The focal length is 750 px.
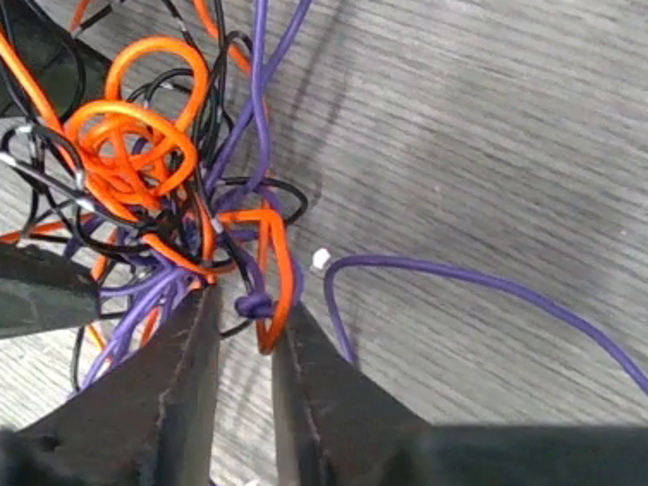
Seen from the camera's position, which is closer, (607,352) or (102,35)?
(607,352)

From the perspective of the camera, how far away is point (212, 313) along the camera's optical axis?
0.440ft

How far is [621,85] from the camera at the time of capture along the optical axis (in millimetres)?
130

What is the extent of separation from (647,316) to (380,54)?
6.9 centimetres

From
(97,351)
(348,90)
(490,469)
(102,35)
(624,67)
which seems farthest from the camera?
(97,351)

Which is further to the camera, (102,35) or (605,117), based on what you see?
(102,35)

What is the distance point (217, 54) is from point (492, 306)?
0.08 m

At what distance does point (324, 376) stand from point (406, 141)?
64 mm

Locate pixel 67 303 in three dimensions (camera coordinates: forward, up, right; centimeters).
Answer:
(12.8, -1.1, -4.6)

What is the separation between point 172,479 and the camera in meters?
0.08

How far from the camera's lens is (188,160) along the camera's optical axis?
13.2cm

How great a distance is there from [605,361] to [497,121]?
0.05 m

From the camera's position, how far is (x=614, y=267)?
137 mm

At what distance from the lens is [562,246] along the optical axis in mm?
140

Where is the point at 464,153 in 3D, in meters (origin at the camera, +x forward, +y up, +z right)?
(0.144, 0.017, 0.026)

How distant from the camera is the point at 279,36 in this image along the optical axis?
15.5cm

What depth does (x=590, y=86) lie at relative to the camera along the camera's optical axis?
132 mm

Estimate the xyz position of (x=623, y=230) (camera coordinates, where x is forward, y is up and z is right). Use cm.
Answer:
(13.5, 0.2, 5.2)

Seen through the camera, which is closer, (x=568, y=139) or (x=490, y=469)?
(x=490, y=469)

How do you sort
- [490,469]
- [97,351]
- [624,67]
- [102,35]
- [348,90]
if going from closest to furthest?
[490,469]
[624,67]
[348,90]
[102,35]
[97,351]

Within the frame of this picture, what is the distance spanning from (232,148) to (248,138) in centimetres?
1.0

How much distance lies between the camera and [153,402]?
88mm
